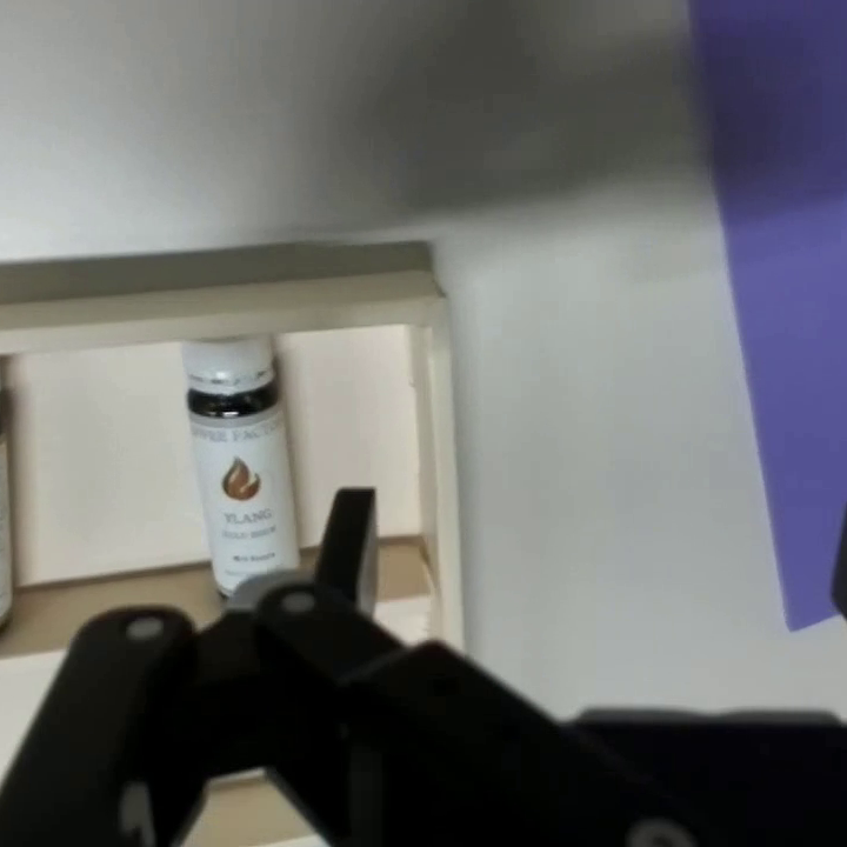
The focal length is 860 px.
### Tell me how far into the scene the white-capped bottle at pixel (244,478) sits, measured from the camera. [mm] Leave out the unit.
230

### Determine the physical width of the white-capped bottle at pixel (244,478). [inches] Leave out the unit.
1.0

